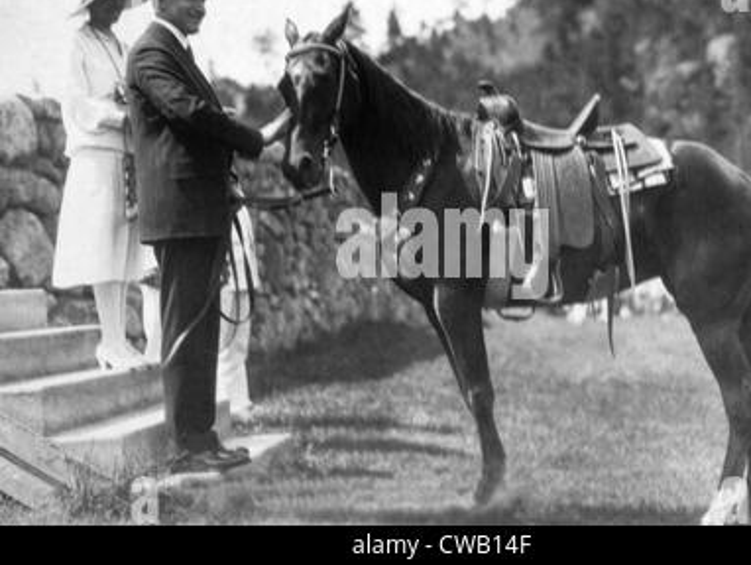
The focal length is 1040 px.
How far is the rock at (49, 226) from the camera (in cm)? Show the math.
Edge pixels: (46, 215), (53, 242)
Real size ~ 19.7 cm
Size in the image = sqrt((53 - 46)**2 + (242 - 215)**2) = 28 px
Distance = focal length * real size / size in the image = 1040 * 19.7 / 28 = 731.7 cm
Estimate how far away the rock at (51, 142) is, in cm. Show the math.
Edge pixels: (51, 120), (51, 159)
Real size ~ 27.5 cm
Size in the image = 159 - 120 = 39 px
Distance = focal length * real size / size in the image = 1040 * 27.5 / 39 = 733.3 cm
